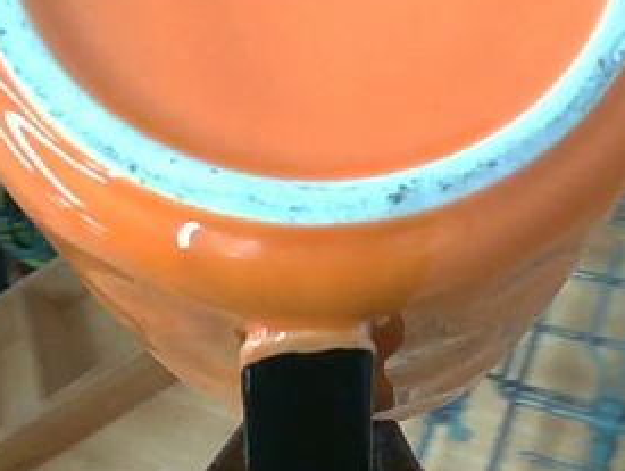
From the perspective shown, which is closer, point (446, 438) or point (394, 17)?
point (394, 17)

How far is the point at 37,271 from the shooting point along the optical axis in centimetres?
54.5

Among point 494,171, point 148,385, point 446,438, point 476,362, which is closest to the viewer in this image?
point 494,171

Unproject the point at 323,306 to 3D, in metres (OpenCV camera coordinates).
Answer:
(0.001, 0.007, 0.084)

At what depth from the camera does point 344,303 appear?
0.274ft

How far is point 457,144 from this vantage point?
0.08 meters

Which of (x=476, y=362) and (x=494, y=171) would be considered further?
(x=476, y=362)

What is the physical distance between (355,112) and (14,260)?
51.0 cm

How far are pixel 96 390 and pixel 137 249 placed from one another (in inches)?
17.37

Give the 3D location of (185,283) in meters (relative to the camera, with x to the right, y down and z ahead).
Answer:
(-0.012, 0.005, 0.083)

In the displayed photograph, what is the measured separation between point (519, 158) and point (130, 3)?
4.0 centimetres

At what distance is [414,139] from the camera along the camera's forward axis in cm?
8.1

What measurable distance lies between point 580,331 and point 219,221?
1.236ft

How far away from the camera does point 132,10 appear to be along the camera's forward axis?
0.286 ft

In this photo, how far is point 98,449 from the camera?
533 millimetres

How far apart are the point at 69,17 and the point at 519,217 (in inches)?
1.81

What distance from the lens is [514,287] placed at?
0.09 m

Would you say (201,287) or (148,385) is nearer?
(201,287)

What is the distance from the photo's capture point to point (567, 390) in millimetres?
417

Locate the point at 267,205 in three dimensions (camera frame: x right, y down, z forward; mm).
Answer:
(-4, -2, 80)

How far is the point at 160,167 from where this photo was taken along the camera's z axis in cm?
8.0

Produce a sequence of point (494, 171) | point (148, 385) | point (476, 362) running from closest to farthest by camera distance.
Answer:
point (494, 171) < point (476, 362) < point (148, 385)
